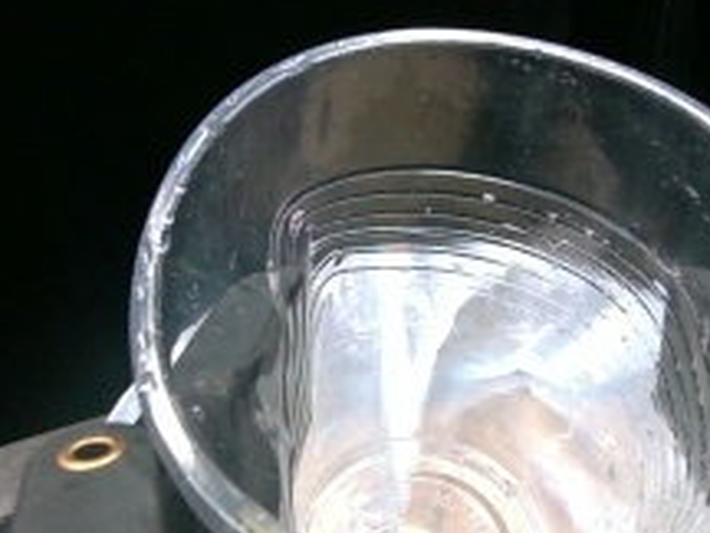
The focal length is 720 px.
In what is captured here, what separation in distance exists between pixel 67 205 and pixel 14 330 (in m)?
0.25

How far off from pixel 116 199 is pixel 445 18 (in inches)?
26.37

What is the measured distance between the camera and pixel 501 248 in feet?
0.52

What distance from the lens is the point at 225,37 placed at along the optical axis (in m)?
1.17

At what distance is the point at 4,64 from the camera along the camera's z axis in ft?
3.48

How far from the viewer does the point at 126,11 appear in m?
1.09

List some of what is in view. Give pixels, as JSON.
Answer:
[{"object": "clear plastic cup", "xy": [491, 333]}]

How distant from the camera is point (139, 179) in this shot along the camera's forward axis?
122.6 cm

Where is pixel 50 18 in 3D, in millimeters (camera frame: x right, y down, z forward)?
(-428, -353, 1057)

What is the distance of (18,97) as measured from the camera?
1089 millimetres

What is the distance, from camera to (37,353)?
4.300ft

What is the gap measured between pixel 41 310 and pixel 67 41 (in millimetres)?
461

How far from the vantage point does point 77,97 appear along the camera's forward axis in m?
1.12

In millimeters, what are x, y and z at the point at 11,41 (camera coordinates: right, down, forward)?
(-479, -317, 1051)
